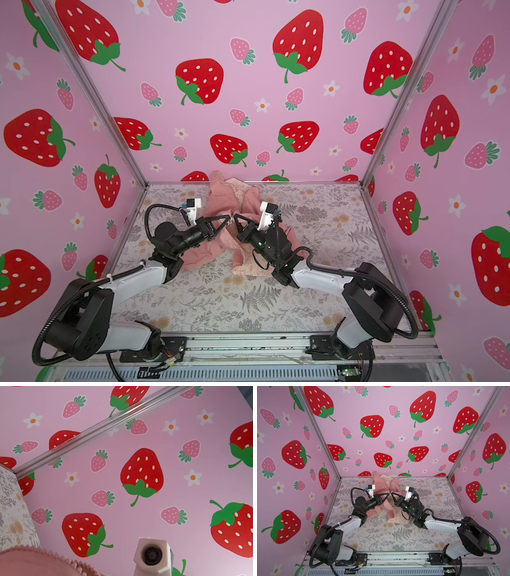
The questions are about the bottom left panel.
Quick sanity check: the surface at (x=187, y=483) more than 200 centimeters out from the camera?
No
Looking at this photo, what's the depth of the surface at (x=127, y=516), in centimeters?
Its depth is about 74.2 centimeters.
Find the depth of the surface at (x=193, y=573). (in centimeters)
Roughly 69.6 centimeters from the viewpoint.
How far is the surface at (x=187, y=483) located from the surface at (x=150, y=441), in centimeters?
About 21.0 centimeters apart.
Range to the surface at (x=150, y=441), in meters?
Roughly 0.818 meters.
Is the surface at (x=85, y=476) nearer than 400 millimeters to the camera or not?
No
